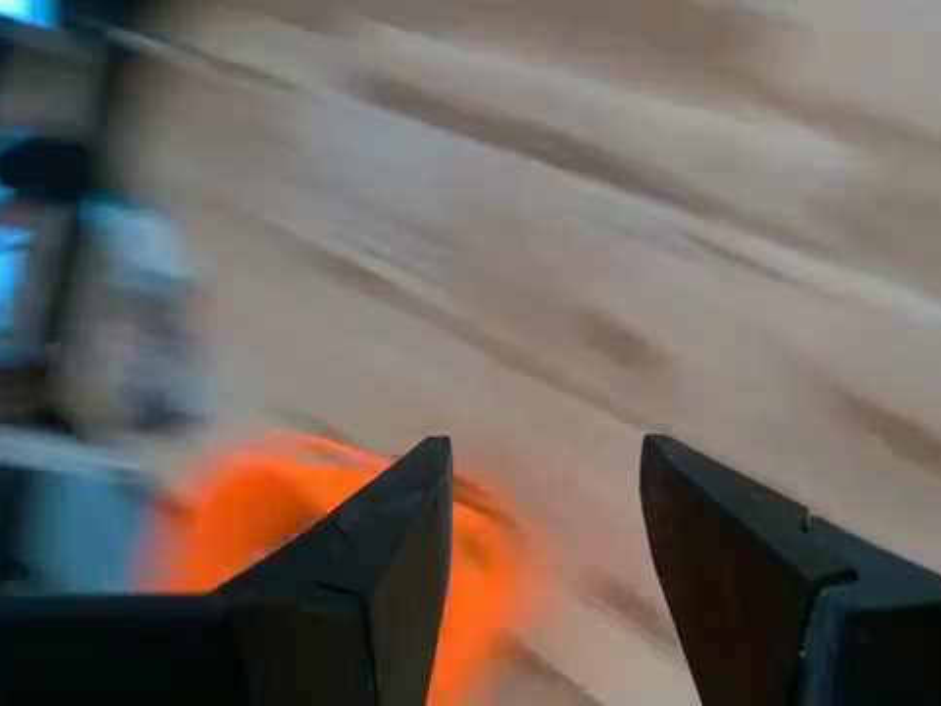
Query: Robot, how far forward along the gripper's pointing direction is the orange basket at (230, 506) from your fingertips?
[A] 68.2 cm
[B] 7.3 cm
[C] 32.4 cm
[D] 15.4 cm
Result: [D]
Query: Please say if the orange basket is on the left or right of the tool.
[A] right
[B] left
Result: [B]
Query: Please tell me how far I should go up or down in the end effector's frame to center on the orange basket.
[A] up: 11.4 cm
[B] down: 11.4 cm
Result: [B]
